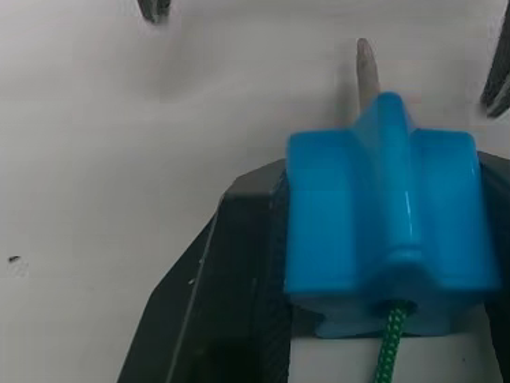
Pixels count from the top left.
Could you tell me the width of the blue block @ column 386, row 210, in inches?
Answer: Something like 1 inch.
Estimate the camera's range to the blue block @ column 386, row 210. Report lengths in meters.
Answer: I'd say 0.07 meters.
